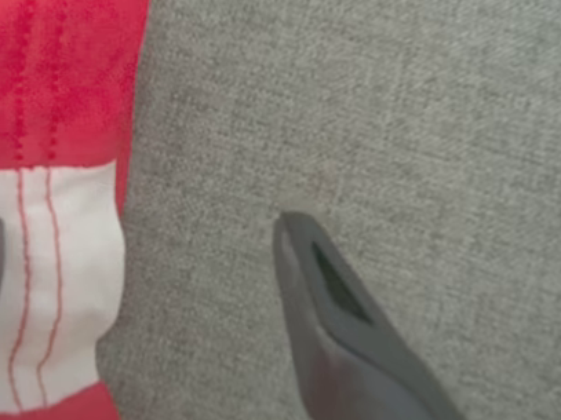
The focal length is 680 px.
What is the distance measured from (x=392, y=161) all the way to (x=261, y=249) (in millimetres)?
29

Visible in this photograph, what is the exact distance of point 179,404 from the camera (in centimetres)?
12.6

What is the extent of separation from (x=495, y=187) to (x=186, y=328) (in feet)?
0.20

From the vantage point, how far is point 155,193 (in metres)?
0.13

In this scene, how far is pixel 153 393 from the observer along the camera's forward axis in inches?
4.96

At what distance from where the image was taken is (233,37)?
0.13m

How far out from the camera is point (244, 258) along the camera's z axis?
0.422ft

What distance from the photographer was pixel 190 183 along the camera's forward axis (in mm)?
130

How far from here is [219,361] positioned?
0.13 metres

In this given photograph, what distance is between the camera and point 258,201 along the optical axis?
0.13 meters

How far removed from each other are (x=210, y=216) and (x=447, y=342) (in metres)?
0.05

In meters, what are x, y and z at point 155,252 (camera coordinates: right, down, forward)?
(-0.024, 0.008, 0.129)

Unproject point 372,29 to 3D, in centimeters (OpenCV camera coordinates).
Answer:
(1.7, -3.5, 13.3)

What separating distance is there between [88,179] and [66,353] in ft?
0.10

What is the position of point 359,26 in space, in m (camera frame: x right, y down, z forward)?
(0.014, -0.035, 0.133)

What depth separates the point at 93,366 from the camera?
0.383 feet

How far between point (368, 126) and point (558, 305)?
0.05m
